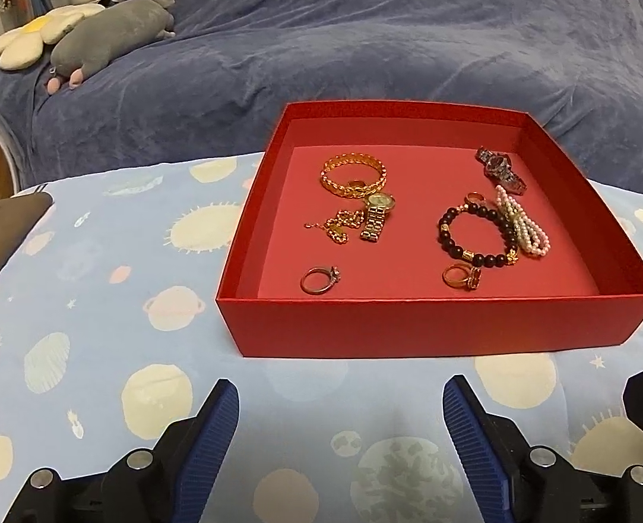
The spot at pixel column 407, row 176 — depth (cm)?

30.9

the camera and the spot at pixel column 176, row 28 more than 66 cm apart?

yes

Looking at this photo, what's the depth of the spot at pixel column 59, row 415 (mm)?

168

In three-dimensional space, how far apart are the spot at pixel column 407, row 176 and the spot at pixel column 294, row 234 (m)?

0.118

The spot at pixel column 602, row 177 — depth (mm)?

651

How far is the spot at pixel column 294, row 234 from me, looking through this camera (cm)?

26.3

